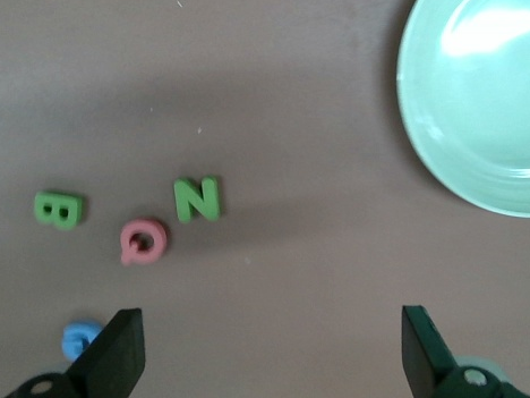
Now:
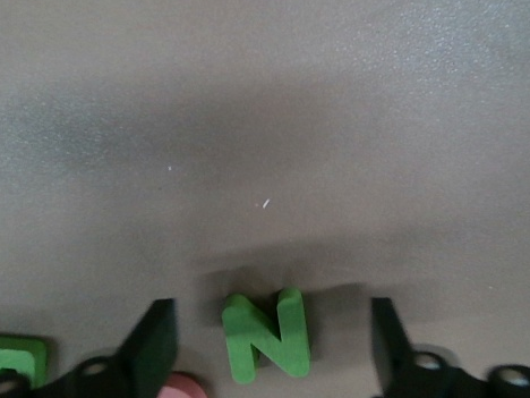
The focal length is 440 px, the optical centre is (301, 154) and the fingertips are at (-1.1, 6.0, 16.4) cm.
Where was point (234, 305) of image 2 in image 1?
[181, 182]
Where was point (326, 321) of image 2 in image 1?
[231, 194]
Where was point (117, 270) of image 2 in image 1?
[121, 161]
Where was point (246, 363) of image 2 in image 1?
[186, 212]
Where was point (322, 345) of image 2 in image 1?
[227, 206]
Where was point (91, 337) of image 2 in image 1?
[105, 196]
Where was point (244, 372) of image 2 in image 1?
[184, 216]
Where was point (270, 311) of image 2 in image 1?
[199, 186]
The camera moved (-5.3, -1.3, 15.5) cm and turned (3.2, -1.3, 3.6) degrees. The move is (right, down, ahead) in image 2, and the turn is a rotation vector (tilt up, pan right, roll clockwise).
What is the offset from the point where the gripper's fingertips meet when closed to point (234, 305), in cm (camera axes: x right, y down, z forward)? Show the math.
In image 1: (181, 182)
Lens distortion: small
Corrected for the turn = (181, 182) rotated by (-3.2, 1.3, -3.6) degrees = (194, 214)
Disparity in y = 214 - 305 = -91 px
Pixels from centre = 214 - 154 = 60 px
Depth = (focal length × move down - pixels from centre × move ahead) / disparity = (440 × (-1.3) - 60 × 15.5) / (-91) = (-572 - 930) / (-91) = -1502 / (-91) = 16.5 cm
Right of the camera = (x - centre x) × depth / focal length = (234 - 301) × 16.5 / 440 = -2.5 cm
Down from the camera = (y - centre y) × depth / focal length = (305 - 154) × 16.5 / 440 = 5.7 cm
From the fingertips = (right, down, depth) - fingertips = (-2.5, 5.7, 16.5) - (-1.1, 6.0, 16.4) = (-1.4, -0.3, 0.1) cm
Is that point where the fingertips would close? yes
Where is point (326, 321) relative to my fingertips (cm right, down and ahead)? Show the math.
In image 1: (231, 194)
Lens distortion: small
Corrected for the turn = (231, 194) rotated by (-3.2, 1.3, -3.6) degrees = (244, 223)
Disparity in y = 223 - 321 = -98 px
Pixels from centre = 223 - 154 = 69 px
Depth = (focal length × move down - pixels from centre × move ahead) / disparity = (440 × (-1.3) - 69 × 15.5) / (-98) = (-572 - 1069.5) / (-98) = -1641.5 / (-98) = 16.8 cm
Right of the camera = (x - centre x) × depth / focal length = (326 - 301) × 16.8 / 440 = 1.0 cm
Down from the camera = (y - centre y) × depth / focal length = (321 - 154) × 16.8 / 440 = 6.4 cm
From the fingertips = (right, down, depth) - fingertips = (1.0, 6.4, 16.8) - (-1.1, 6.0, 16.4) = (2.1, 0.4, 0.4) cm
Is that point where the fingertips would close? maybe
